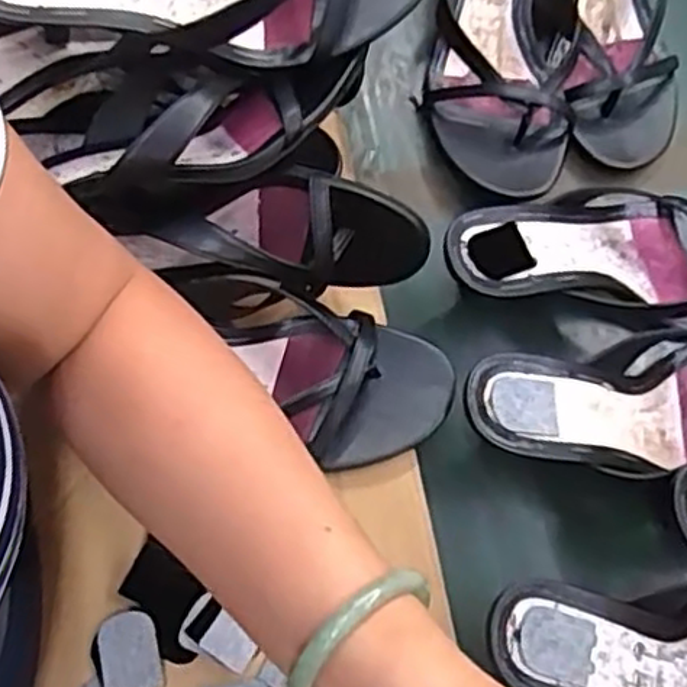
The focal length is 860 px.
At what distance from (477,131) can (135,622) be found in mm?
372

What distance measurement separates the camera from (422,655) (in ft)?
0.895

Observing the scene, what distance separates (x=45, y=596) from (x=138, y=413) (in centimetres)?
18.2

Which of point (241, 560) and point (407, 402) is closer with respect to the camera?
point (241, 560)

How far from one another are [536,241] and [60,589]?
332 millimetres

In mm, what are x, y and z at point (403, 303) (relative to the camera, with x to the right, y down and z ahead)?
(37, -27, 562)

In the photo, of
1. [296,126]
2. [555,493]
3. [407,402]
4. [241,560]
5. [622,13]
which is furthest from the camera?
[622,13]

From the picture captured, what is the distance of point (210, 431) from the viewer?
0.317 metres

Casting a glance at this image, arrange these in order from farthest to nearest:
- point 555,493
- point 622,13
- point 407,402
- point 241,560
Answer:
point 622,13
point 555,493
point 407,402
point 241,560

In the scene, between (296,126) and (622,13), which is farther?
(622,13)

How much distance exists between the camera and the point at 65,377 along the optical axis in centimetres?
35.1

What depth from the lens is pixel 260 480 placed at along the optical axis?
309 millimetres

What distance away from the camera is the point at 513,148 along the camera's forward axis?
57.2 cm

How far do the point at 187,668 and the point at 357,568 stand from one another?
7.69 inches

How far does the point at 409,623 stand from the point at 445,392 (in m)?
0.211

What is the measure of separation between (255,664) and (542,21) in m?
0.444

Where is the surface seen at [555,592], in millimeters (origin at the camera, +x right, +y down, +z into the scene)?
(102, 122, 457)

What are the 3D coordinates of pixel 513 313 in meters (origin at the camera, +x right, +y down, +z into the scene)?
(0.105, -0.021, 0.565)

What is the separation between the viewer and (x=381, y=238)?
0.447m

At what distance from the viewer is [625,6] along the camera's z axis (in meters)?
0.624

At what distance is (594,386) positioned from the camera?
508mm

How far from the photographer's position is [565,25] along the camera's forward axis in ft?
1.901
